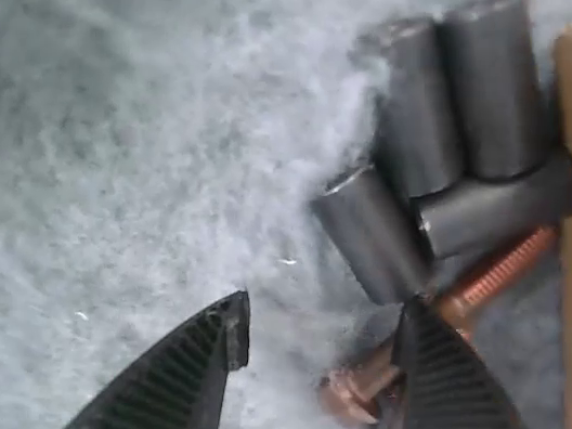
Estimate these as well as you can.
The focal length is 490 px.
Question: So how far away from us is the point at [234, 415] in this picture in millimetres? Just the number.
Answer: 148

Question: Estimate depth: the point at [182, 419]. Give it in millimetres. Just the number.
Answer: 86

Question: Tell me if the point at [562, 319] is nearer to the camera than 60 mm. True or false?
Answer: false

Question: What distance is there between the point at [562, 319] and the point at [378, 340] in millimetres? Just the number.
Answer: 55

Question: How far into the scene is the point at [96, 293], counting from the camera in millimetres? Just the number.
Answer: 135

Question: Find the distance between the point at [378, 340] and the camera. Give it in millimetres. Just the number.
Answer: 143

